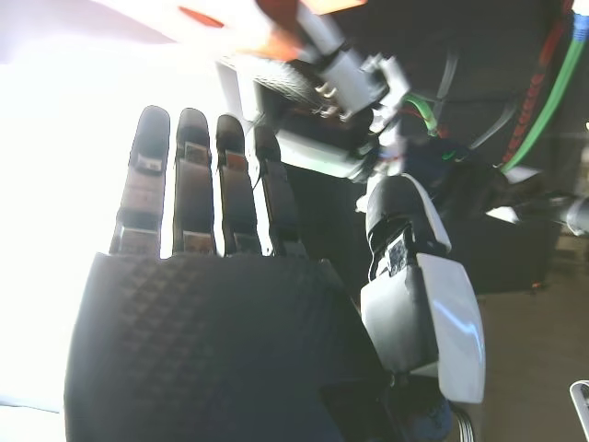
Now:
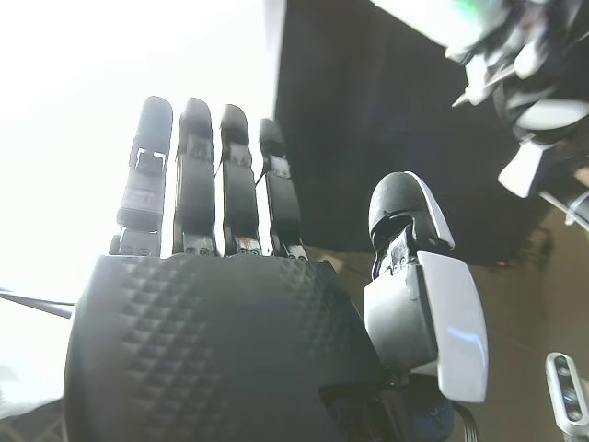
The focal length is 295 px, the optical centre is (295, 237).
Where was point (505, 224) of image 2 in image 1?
[524, 244]
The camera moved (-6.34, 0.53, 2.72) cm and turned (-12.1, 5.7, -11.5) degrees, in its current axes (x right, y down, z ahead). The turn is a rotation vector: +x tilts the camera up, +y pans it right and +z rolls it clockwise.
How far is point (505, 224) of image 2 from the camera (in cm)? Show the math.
Same point in image 1: (524, 244)
Lens distortion: too large to triangulate
Depth by eye ≈ 104.1 cm
